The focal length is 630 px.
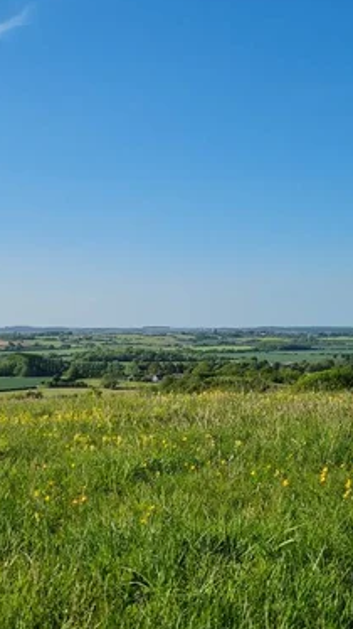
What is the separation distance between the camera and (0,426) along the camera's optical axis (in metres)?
10.4

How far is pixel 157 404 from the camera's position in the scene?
1316cm

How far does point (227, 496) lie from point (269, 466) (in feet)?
3.77

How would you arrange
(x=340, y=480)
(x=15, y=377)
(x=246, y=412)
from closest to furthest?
1. (x=340, y=480)
2. (x=246, y=412)
3. (x=15, y=377)

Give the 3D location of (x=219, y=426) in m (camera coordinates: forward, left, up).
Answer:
(9.31, -0.63, -1.68)

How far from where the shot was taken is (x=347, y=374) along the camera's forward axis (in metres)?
36.6

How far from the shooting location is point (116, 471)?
6.41 meters

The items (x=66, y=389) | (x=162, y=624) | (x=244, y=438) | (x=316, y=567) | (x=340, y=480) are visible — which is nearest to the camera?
(x=162, y=624)

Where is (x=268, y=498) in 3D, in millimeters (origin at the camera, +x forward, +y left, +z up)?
(5423, -786, -1602)

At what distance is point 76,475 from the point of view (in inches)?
249

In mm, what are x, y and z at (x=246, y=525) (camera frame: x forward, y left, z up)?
(4383, -484, -1485)

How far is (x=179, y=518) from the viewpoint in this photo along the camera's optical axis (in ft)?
15.0

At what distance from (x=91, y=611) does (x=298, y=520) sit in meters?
1.96

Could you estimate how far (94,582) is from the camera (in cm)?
361

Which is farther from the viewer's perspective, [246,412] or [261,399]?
[261,399]

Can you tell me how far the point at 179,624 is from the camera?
308cm

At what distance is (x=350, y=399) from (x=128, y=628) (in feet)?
32.2

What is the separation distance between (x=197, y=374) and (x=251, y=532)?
41.7 m

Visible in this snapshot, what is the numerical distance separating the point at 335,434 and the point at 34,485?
3.82 m

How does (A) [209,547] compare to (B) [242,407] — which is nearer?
(A) [209,547]

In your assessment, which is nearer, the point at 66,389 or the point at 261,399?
the point at 261,399

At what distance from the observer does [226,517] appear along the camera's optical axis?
15.8ft

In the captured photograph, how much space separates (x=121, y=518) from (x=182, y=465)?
2240mm
